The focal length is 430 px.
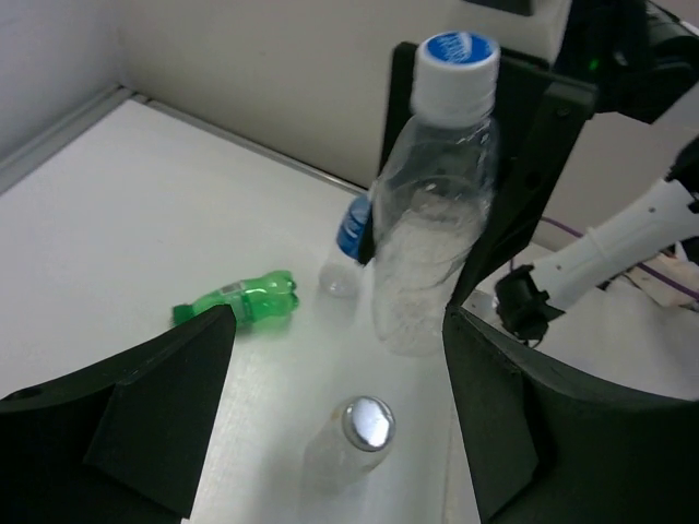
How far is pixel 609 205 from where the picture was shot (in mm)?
812

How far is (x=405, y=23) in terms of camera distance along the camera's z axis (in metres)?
0.678

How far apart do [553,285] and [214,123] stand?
721mm

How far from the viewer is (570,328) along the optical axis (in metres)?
0.789

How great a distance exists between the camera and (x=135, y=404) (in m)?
0.085

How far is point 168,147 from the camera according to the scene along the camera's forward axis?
2.455 feet

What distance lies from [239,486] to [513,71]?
46.9 cm

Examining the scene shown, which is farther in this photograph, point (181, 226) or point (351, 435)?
point (181, 226)

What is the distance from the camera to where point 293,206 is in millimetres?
755

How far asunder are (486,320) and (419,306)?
18.16 inches

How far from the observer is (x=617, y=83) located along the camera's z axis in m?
0.276

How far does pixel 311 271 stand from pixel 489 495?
59.0cm

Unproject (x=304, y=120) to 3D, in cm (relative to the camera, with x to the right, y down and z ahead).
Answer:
(-9.7, -28.0, 84.2)

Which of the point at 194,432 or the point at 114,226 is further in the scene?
the point at 114,226

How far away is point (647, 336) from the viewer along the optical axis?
0.847 meters

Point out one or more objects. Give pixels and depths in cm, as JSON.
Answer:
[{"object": "bottle", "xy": [431, 229], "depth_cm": 19.2}]

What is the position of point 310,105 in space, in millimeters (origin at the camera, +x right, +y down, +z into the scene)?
(-82, -301, 816)

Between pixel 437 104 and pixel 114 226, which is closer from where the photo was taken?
pixel 437 104
